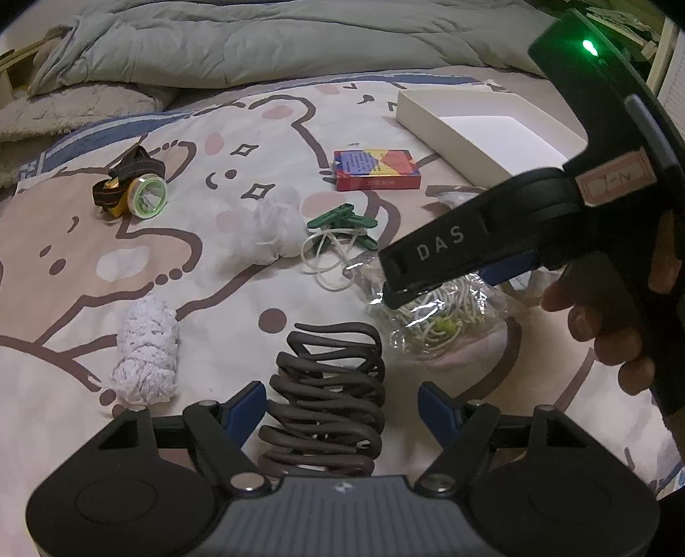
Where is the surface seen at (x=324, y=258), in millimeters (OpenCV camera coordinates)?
(-15, -17, 263)

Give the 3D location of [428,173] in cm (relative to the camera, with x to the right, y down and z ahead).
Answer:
(10.1, -12.6, 36.1)

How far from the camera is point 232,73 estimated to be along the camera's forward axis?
1.789 ft

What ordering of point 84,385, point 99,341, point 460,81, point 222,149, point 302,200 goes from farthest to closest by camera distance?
point 460,81, point 222,149, point 302,200, point 99,341, point 84,385

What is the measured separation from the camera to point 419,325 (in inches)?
8.07

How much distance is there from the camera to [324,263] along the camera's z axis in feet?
0.85

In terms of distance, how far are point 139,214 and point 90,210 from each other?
0.11 m

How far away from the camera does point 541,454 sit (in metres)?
0.06

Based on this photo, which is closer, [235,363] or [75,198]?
[235,363]

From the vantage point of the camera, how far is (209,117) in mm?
426

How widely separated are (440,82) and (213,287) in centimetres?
62.1

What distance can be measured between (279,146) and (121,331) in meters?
0.30

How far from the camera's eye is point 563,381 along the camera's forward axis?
196 millimetres

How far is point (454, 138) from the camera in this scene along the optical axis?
0.34 m

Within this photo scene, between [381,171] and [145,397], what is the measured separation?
29.9 centimetres

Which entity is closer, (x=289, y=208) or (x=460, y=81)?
(x=289, y=208)

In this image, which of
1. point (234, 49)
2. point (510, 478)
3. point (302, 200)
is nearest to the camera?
point (510, 478)

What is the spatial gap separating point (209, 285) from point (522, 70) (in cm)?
116.4

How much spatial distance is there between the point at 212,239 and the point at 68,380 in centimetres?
18.4

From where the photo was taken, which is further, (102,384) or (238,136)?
(238,136)

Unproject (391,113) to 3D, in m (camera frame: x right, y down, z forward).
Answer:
(0.076, -0.263, 0.459)

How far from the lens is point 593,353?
21.0 cm

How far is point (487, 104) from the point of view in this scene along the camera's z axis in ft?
1.57
